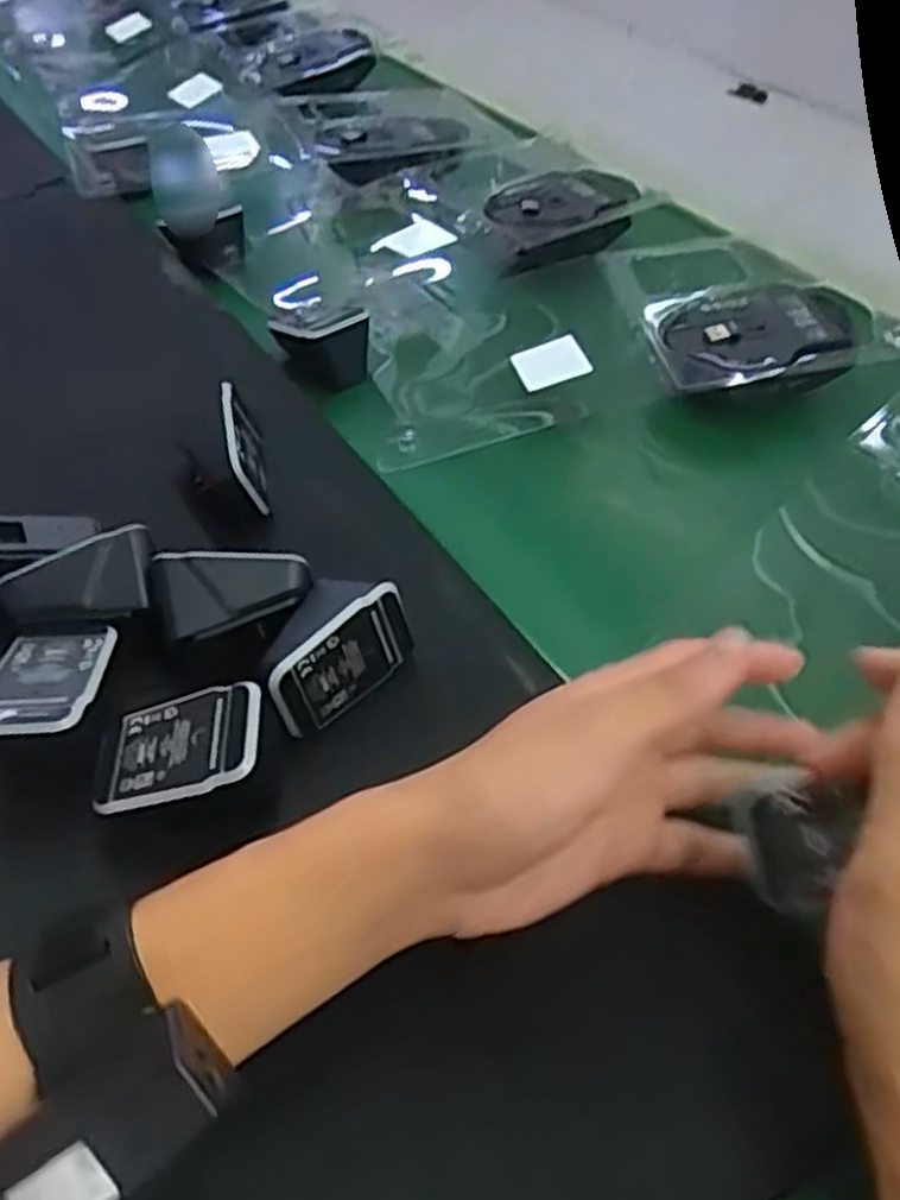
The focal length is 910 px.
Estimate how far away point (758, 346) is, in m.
0.518
